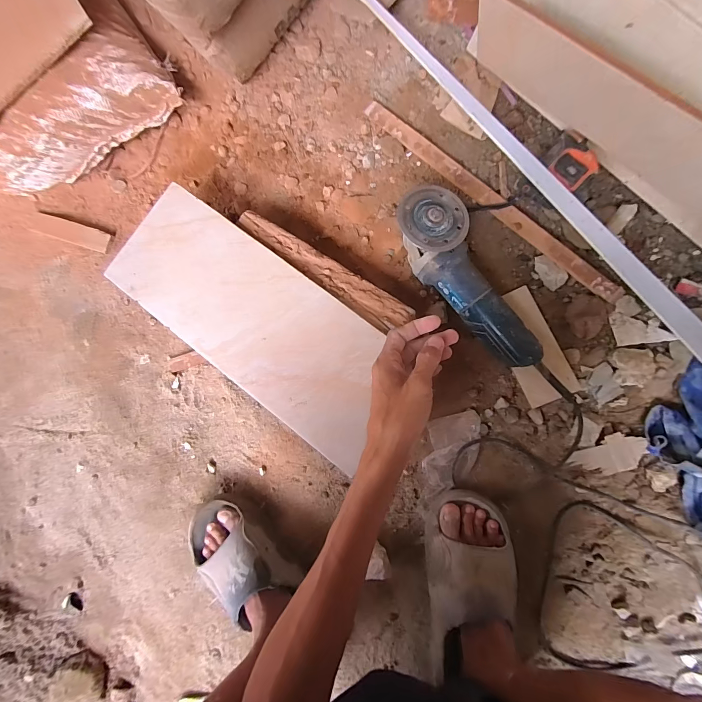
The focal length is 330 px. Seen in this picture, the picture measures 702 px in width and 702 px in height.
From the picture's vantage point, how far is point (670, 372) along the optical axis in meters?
0.495

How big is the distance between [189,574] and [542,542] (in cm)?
57.8

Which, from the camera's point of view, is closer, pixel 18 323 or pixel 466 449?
pixel 466 449

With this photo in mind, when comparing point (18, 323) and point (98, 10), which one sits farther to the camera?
point (18, 323)

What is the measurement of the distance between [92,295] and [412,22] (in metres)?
0.746

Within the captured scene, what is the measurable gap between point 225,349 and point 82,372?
361 mm

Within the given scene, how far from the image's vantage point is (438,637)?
48.9cm

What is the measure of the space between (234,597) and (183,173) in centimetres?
72.7

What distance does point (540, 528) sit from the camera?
0.519 meters

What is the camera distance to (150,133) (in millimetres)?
646

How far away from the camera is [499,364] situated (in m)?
0.538

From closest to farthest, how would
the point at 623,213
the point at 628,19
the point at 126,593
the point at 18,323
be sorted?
the point at 628,19, the point at 623,213, the point at 126,593, the point at 18,323

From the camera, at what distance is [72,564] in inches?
23.73

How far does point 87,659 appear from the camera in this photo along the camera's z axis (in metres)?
0.577

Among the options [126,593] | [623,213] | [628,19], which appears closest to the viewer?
[628,19]

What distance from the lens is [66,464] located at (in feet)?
2.064

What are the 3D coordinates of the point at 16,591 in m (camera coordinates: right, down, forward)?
(-0.606, 0.436, 0.608)

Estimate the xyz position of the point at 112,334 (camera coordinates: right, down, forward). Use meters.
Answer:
(-0.452, -0.031, 0.634)

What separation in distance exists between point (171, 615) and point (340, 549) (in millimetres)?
468

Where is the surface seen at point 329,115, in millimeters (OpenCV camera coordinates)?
(-37, -409, 582)

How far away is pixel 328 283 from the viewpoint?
503 millimetres

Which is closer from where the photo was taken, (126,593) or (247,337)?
(247,337)

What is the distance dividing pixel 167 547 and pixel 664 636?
0.792m
